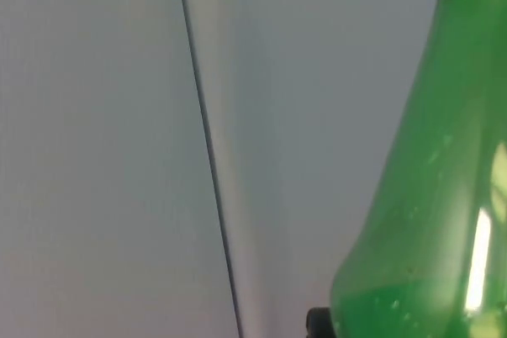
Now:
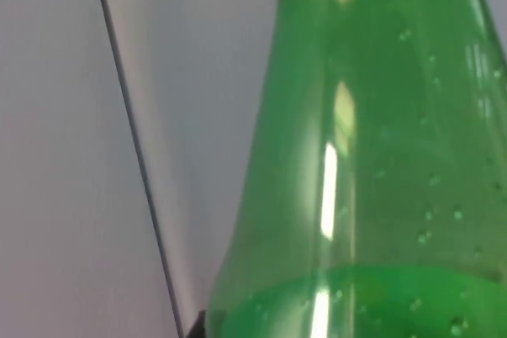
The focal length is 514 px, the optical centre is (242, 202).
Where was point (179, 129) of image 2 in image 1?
[262, 213]
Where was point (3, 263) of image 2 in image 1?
[104, 334]
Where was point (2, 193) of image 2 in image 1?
[107, 273]
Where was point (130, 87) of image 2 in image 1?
[221, 178]
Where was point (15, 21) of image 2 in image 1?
[128, 127]
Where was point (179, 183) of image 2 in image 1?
[259, 261]
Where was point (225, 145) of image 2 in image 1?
[303, 226]
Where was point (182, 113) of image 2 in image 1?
[265, 198]
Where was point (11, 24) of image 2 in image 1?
[125, 130]
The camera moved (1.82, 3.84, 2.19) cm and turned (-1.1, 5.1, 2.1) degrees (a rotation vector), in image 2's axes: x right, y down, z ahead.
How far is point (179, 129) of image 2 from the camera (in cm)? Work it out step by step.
Match in image 1: (262, 213)
Lens distortion: small
Without the rotation = (262, 213) rotated by (1.1, -5.1, -2.1) degrees = (216, 203)
Shift in y = 203 - 129 = 74 px
Pixels from centre = 203 - 202 = 1 px
Depth = (focal length * move down - pixels from centre * move ahead) / shift = (514 * 3.84 - 1 * 2.19) / 74 = (1973.76 - 2.19) / 74 = 1971.57 / 74 = 26.6 cm
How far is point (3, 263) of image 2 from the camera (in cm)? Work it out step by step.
Match in image 1: (104, 334)
Lens distortion: small
Without the rotation = (104, 334) rotated by (1.1, -5.1, -2.1) degrees = (59, 333)
Shift in y = 333 - 263 = 70 px
Pixels from centre = 333 - 202 = 131 px
Depth = (focal length * move down - pixels from centre * move ahead) / shift = (514 * 3.84 - 131 * 2.19) / 70 = (1973.76 - 286.89) / 70 = 1686.87 / 70 = 24.1 cm
